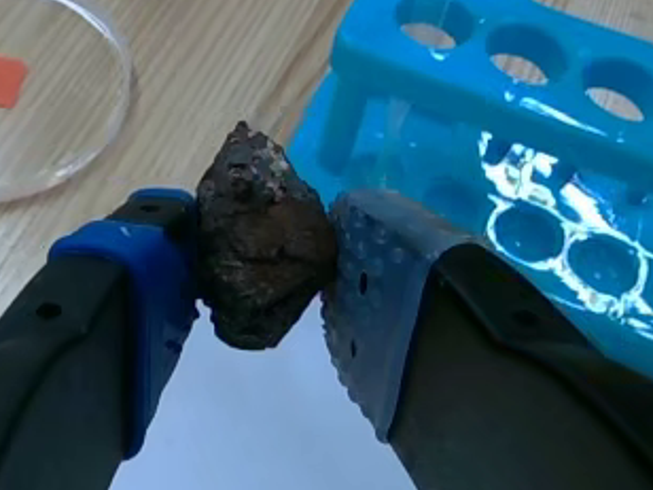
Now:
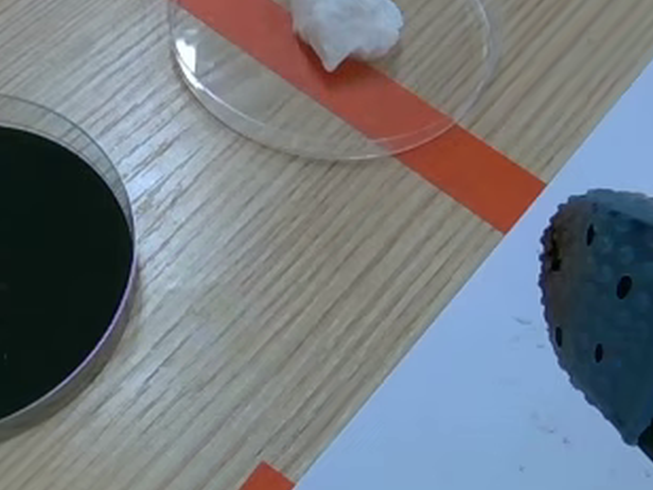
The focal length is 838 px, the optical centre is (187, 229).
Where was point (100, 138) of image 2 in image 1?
out of view
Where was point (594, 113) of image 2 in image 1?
out of view
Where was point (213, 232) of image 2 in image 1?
out of view
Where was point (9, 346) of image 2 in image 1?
out of view
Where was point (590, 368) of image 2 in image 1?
on the gripper
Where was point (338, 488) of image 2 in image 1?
out of view
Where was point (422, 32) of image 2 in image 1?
out of view
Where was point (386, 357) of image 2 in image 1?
out of view
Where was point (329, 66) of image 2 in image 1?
out of view
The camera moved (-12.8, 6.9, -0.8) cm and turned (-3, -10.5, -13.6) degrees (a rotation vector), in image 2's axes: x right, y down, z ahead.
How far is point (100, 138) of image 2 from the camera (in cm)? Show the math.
In image 1: out of view, so can't triangulate
Estimated depth: about 21.6 cm
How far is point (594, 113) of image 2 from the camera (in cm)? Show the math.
In image 1: out of view, so can't triangulate
Estimated depth: about 21.9 cm
